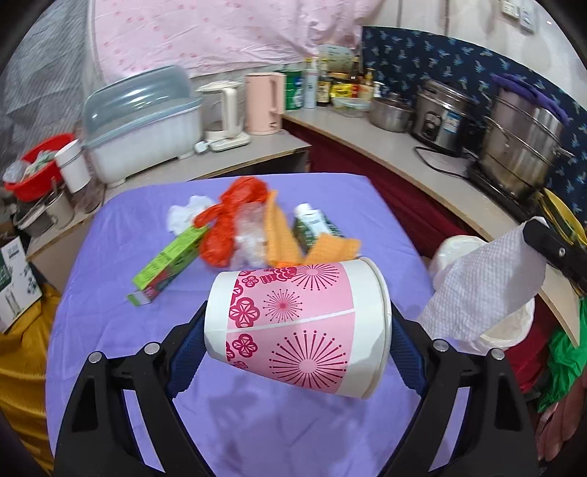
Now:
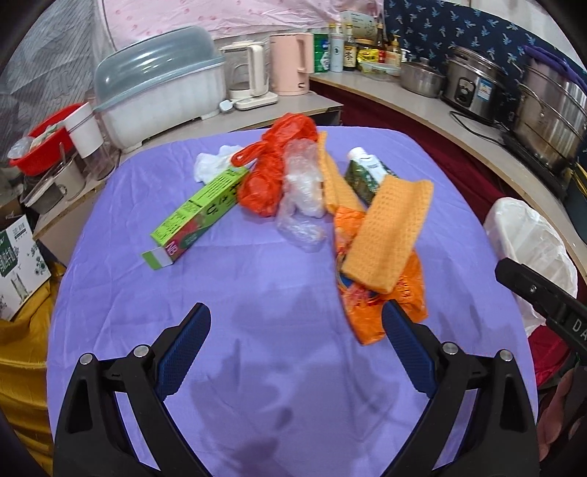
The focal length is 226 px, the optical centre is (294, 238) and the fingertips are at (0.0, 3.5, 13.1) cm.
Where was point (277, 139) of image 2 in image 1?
[232, 201]
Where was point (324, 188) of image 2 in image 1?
[268, 245]
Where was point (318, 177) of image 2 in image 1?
[262, 237]
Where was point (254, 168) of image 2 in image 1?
[213, 226]
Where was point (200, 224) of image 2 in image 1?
[170, 273]
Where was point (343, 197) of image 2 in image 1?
[285, 251]
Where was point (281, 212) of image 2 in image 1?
[233, 265]
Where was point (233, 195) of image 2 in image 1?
[196, 248]
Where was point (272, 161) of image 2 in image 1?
[226, 222]
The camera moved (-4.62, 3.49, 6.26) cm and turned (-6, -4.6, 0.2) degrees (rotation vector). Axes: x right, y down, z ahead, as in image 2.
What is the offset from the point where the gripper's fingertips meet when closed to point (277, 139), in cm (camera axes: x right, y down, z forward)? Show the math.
In image 1: (232, 201)
Lens distortion: too large to triangulate
Depth ~ 26.8 cm
Right of the camera ~ -2.1 cm
Down from the camera ~ -12.6 cm
From the fingertips = (right, down, depth) - fingertips = (-2.1, -12.6, 26.8) - (0.0, 3.5, 13.1) = (-2.1, -16.1, 13.7) cm
Between the fingers? no
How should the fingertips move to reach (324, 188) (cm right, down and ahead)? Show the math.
In image 1: (268, 245)
Lens distortion: small
With the camera's turn undone = (268, 245) rotated by (6, 4.6, -0.2) degrees = (286, 221)
Shift in x = 286 - 324 = -38 px
Pixels from centre = 286 - 294 = -8 px
Depth = (focal length * move right - pixels from centre * move ahead) / shift = (226 * (-4.62) - (-8) * 6.26) / (-38) = (-1044.12 - (-50.08)) / (-38) = -994.04 / (-38) = 26.2 cm
Right of the camera = (x - centre x) * depth / focal length = (324 - 294) * 26.2 / 226 = 3.5 cm
Down from the camera = (y - centre y) * depth / focal length = (188 - 238) * 26.2 / 226 = -5.8 cm
From the fingertips = (right, down, depth) - fingertips = (3.5, -5.8, 26.2) - (0.0, 3.5, 13.1) = (3.5, -9.3, 13.1) cm
Between the fingers? no
